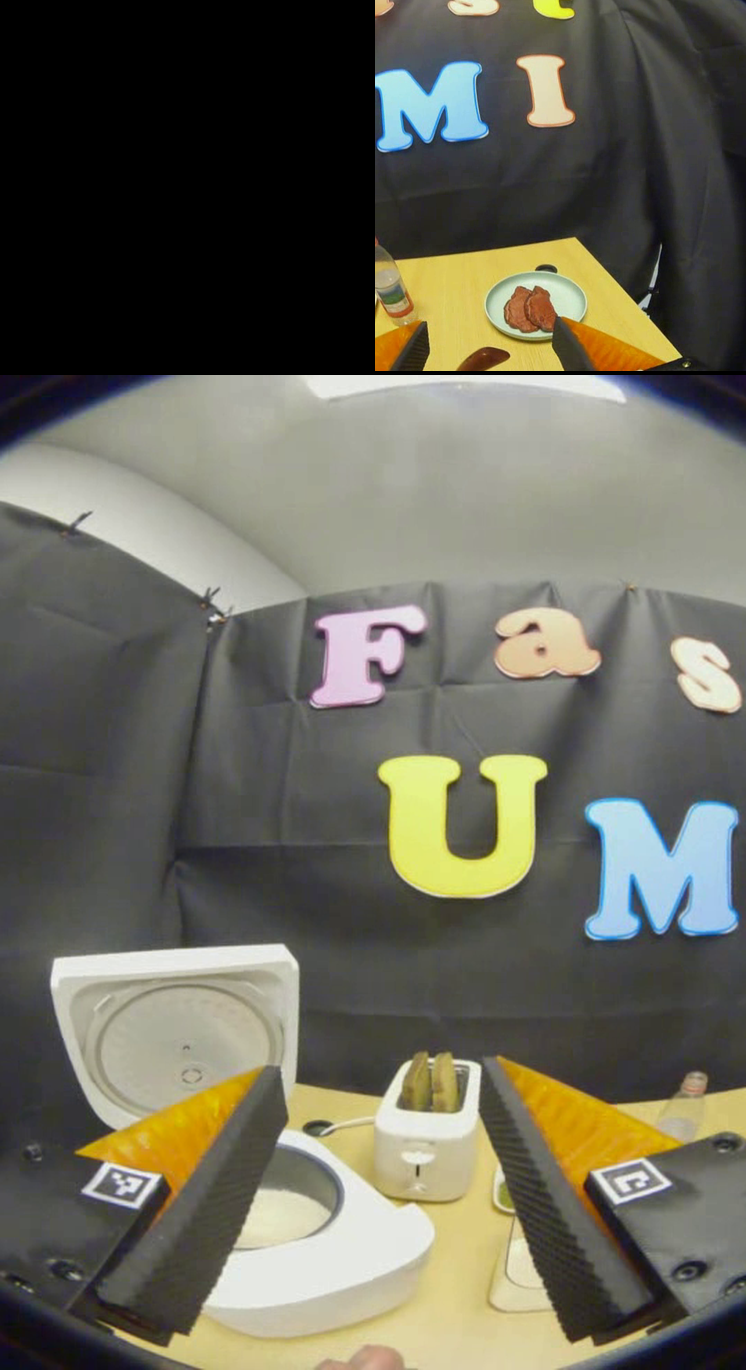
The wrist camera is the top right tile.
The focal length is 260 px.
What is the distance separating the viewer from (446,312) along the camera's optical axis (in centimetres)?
40.9

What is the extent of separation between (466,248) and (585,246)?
1.461 feet

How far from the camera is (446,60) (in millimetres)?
665

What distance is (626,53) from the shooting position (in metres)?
0.86

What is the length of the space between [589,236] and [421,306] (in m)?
0.66

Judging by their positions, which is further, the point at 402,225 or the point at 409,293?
the point at 402,225

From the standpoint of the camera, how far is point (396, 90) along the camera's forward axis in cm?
61.2

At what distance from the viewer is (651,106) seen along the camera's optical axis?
33.53 inches

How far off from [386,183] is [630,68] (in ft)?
3.32

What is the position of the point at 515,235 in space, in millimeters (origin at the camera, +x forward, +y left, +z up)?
(828, 150, -194)

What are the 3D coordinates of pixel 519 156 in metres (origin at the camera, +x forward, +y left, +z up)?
(0.795, 0.127, 0.107)

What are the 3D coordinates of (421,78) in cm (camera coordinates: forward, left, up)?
(64.2, 40.1, 40.8)

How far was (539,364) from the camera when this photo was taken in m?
0.30

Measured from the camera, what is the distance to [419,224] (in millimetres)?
697

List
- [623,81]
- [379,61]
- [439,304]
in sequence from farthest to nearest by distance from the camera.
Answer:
1. [623,81]
2. [379,61]
3. [439,304]

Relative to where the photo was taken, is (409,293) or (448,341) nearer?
(448,341)

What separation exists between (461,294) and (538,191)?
461 mm

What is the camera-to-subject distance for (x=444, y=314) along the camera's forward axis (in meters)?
0.40

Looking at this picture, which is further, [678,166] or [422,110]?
[678,166]

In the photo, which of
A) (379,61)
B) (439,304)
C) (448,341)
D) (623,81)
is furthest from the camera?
(623,81)

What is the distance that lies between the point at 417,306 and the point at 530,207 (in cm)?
51.1

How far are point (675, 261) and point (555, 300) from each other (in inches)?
21.30

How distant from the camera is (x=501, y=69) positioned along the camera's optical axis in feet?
2.42
